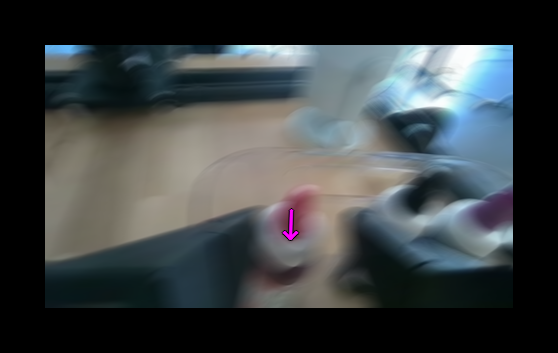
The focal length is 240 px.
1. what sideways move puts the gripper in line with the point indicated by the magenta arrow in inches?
0.3 inches left.
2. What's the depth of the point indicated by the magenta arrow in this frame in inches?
Around 3.8 inches.
